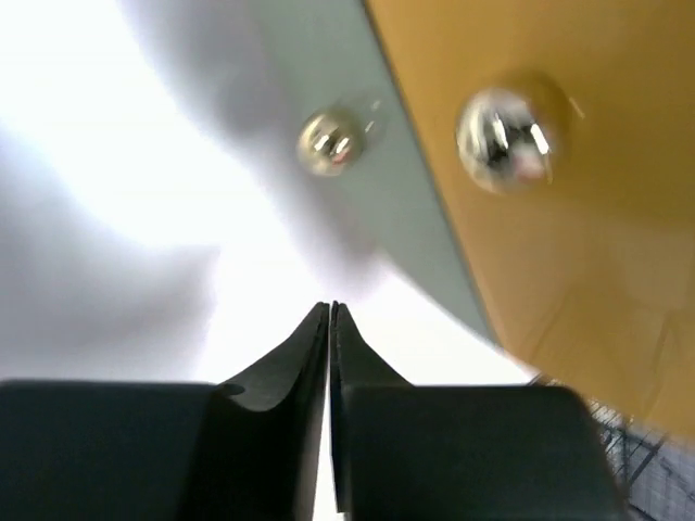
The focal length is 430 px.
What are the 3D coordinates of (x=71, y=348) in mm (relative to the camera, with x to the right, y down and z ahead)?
(-117, 35, 177)

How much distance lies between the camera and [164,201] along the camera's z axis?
7.19 inches

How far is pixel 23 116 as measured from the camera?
0.152m

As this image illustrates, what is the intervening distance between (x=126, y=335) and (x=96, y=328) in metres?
0.013

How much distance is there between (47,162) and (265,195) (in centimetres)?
8.7

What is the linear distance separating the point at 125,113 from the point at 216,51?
0.046 meters

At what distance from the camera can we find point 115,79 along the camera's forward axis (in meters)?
0.164

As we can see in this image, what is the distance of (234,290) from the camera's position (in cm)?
20.9

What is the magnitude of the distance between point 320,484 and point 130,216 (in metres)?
0.153

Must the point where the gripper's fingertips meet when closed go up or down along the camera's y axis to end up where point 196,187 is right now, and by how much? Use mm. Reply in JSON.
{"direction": "up", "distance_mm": 52}

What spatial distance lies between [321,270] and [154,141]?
102 millimetres

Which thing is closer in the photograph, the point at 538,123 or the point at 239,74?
the point at 538,123

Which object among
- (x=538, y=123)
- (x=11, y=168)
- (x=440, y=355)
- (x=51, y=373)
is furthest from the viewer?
(x=440, y=355)

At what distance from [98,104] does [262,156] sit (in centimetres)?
6.8

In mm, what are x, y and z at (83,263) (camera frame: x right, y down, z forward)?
(-108, -2, 173)

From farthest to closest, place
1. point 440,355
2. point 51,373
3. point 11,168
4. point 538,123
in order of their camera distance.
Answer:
point 440,355 > point 51,373 > point 11,168 > point 538,123

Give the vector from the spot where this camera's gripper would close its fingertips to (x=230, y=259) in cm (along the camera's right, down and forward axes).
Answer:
(-5.0, -2.0, 5.5)

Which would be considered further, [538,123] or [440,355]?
[440,355]

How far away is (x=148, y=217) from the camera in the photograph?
0.181 metres

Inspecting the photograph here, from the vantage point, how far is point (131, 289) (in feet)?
0.605

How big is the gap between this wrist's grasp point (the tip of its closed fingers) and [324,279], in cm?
8.5

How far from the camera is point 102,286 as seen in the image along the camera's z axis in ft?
0.585

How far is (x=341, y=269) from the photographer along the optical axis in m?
0.238

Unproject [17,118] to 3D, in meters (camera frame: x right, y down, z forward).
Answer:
(-0.119, -0.053, 0.152)

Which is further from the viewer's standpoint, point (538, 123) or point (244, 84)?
point (244, 84)

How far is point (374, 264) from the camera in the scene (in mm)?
249

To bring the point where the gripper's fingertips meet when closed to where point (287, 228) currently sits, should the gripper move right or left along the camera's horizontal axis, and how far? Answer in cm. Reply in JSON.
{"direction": "left", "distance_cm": 2.4}
